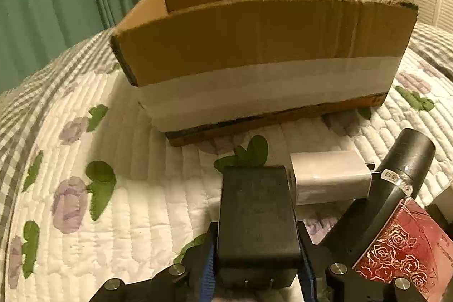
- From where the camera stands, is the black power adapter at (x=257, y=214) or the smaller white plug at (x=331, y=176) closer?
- the black power adapter
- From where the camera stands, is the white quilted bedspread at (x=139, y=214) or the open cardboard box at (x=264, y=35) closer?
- the open cardboard box
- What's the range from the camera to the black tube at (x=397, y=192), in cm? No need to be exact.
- 13 centimeters
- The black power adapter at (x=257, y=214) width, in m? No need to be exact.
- 0.04 meters
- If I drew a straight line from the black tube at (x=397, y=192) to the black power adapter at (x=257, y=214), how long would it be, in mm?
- 103 millimeters
